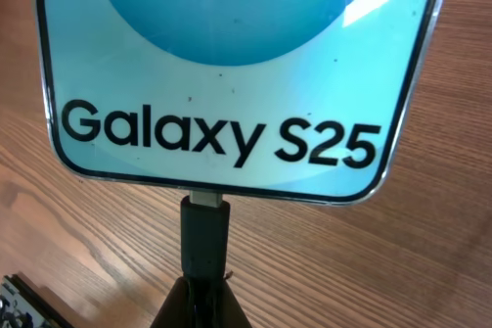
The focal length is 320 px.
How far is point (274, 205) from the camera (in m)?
0.323
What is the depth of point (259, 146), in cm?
6.2
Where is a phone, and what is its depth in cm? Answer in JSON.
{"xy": [237, 97], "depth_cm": 5.9}
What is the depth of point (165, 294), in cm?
36.9
